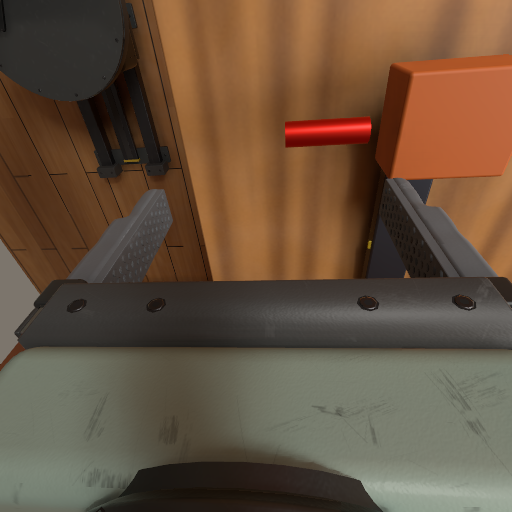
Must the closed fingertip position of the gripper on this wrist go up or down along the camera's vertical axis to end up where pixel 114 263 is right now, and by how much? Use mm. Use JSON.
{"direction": "down", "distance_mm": 32}

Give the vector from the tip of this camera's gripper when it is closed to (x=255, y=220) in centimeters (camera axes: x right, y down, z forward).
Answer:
(-0.9, -0.3, 11.8)

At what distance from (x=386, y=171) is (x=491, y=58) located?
0.072 meters

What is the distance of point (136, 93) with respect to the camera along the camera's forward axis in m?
1.012

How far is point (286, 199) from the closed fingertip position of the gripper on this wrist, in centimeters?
10.6

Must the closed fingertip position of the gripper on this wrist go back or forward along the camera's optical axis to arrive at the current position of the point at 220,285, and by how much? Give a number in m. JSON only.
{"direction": "back", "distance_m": 0.082}

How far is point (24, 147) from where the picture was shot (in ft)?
3.918

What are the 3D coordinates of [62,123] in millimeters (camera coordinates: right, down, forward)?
(-711, -487, 1128)

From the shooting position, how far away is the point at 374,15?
0.185m

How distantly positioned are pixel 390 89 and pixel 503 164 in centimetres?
7.4

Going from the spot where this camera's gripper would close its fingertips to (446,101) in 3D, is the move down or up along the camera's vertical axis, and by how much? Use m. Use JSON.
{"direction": "up", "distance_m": 0.047}

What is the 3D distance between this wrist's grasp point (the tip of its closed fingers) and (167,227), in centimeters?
5.7

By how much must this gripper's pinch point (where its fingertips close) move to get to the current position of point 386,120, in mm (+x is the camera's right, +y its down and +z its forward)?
(68, -50, 18)

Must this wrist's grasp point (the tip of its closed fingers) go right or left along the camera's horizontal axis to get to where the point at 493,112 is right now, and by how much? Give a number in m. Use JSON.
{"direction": "right", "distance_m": 0.109}

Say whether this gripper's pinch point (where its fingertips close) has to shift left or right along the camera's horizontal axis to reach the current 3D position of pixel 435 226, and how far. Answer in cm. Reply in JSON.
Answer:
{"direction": "right", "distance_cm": 5.8}

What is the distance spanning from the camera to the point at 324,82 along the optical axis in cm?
20.8

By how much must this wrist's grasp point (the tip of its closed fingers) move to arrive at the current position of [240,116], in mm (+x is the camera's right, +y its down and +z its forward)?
(-20, -73, 64)

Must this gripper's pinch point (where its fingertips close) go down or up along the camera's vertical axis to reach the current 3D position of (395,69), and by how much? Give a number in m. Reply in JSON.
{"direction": "up", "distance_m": 0.071}

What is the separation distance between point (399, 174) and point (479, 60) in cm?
6.4

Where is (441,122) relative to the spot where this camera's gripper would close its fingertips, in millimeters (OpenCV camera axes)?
(86, -39, -5)
